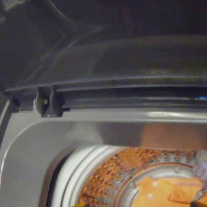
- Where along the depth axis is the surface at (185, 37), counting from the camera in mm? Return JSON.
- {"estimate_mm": 130}
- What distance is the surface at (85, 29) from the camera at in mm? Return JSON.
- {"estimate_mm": 142}
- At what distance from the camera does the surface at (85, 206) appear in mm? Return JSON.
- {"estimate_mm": 136}
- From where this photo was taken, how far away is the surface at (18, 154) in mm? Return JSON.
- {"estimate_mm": 217}
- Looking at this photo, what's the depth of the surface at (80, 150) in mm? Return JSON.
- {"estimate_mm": 244}
